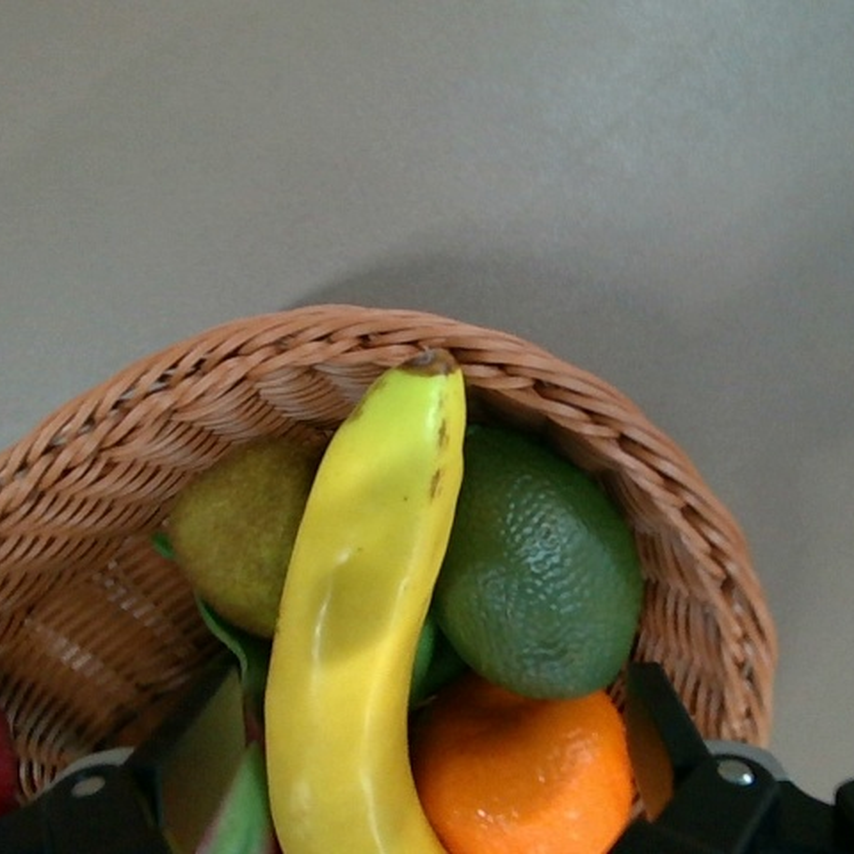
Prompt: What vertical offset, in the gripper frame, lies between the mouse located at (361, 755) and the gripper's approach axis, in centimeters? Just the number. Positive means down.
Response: can't see any mouse

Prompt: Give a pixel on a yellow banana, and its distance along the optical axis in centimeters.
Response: (358, 623), 17.0 cm

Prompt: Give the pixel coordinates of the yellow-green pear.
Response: (246, 534)

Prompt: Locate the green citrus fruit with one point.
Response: (536, 561)

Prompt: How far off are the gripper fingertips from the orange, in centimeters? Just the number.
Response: 6.4

